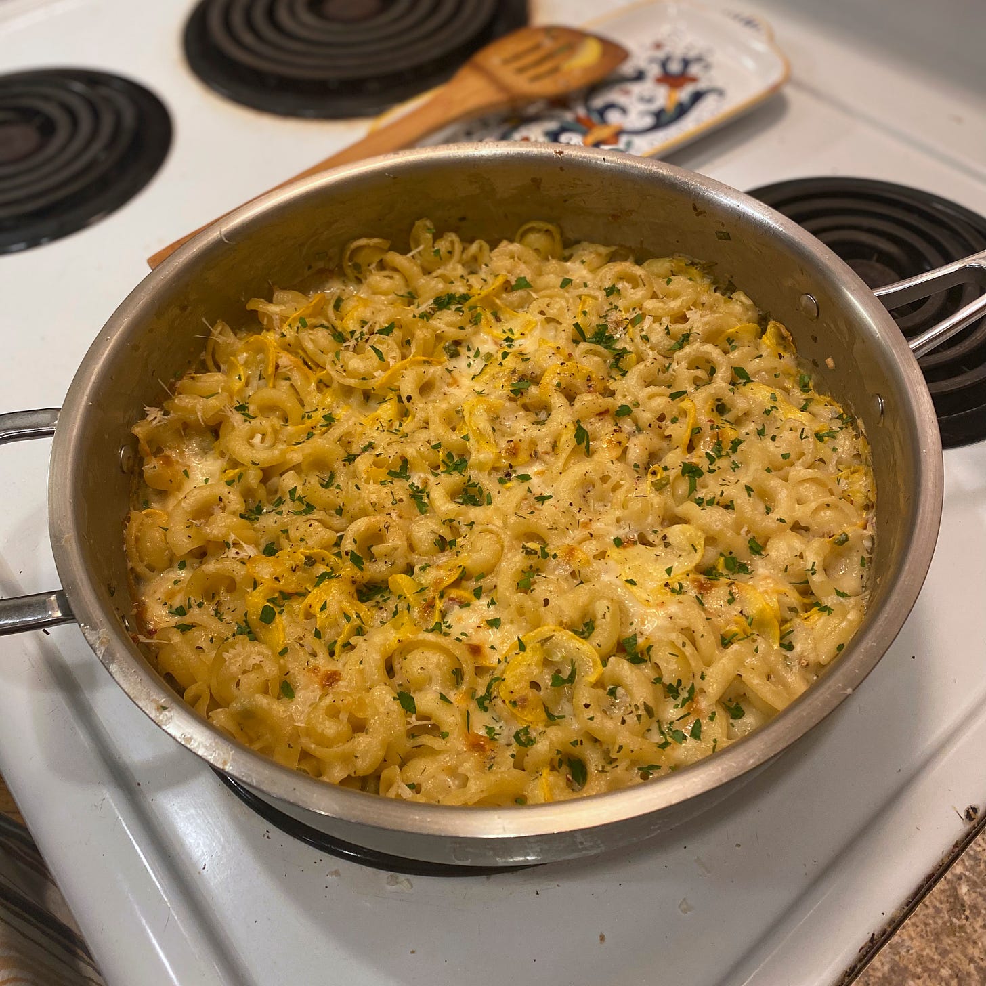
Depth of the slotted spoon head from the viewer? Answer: The camera is 62.6 centimetres from the slotted spoon head.
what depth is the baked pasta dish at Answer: That's 47.1 centimetres.
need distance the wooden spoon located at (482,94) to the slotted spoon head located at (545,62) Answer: Roughly 3.9 centimetres.
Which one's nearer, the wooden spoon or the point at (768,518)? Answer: That would be the point at (768,518).
